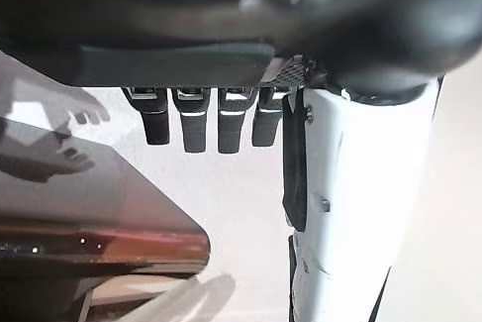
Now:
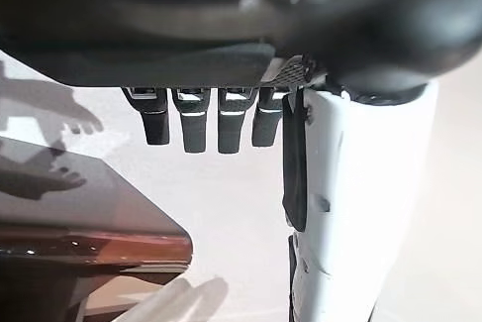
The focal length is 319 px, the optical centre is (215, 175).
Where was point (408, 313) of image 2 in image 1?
[415, 318]
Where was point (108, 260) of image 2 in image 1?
[121, 259]
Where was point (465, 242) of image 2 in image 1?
[480, 249]
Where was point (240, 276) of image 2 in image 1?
[248, 274]
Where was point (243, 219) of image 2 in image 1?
[255, 216]
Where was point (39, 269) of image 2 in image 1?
[49, 270]
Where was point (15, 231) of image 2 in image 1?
[25, 227]
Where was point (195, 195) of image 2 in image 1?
[207, 189]
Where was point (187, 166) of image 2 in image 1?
[201, 159]
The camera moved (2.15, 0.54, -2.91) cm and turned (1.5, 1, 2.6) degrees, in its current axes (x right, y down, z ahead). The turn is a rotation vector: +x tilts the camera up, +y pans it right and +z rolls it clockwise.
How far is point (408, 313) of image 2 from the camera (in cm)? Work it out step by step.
In image 1: (415, 318)
Lens distortion: small
Corrected for the turn = (415, 318) rotated by (-1.5, -1, -2.6) degrees = (416, 317)
Shift in x = 416 - 408 = 8 px, too small to triangulate
Depth by eye ≈ 141.6 cm
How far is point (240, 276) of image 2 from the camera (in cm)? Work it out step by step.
In image 1: (248, 274)
Lens distortion: small
Corrected for the turn = (248, 274) rotated by (-1.5, -1, -2.6) degrees = (247, 282)
Shift in x = 247 - 240 = 7 px, too small to triangulate
Depth by eye ≈ 96.5 cm
